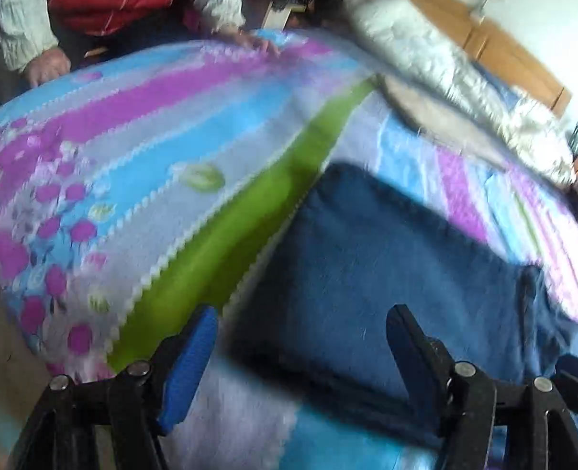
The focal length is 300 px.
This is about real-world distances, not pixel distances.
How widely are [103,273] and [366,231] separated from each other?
20.2 cm

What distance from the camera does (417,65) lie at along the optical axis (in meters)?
1.000

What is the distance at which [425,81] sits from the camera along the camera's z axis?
100.3 cm

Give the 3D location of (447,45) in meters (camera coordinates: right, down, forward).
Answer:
(0.742, -0.906, 1.026)

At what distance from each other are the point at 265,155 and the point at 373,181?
0.380ft

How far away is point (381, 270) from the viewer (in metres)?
0.212

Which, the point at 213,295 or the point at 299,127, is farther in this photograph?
the point at 299,127

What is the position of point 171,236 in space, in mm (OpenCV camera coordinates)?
(-84, 1, 196)

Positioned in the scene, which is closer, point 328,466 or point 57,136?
point 328,466

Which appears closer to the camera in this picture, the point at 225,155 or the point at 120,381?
the point at 120,381

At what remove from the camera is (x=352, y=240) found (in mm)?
225

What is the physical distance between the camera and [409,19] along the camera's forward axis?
39.98 inches

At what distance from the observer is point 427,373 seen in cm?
7.2

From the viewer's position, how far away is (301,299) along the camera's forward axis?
0.567 feet

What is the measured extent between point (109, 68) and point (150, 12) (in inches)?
13.46

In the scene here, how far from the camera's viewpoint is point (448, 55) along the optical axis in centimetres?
101.1

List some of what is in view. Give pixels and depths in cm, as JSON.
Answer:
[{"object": "striped bed sheet", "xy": [159, 126], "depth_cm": 27.2}]

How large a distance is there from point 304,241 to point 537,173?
1369 mm
